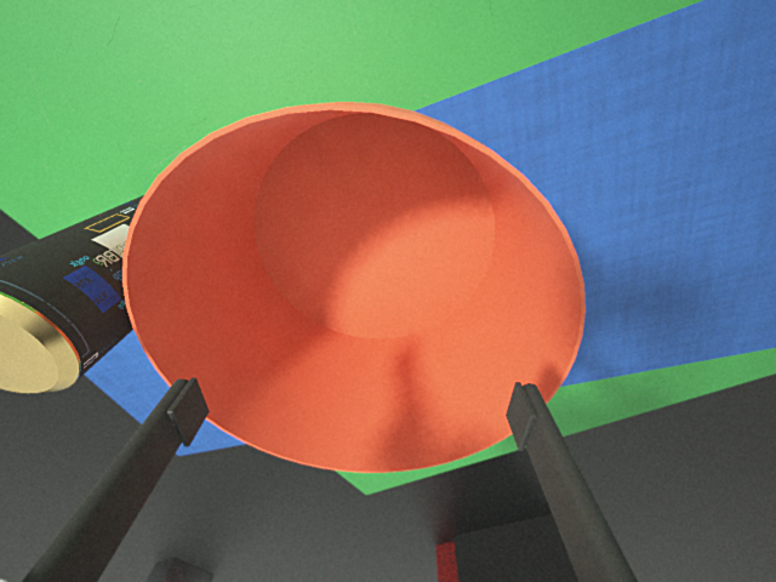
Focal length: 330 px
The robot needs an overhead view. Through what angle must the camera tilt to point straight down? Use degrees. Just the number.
32

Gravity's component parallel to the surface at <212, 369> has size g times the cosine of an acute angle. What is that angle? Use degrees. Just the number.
2

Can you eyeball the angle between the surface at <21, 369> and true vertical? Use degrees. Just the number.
90

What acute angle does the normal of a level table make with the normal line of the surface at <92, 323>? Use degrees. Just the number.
90

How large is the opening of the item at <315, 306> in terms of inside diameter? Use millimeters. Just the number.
186

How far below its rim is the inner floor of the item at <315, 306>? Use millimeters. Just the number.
110

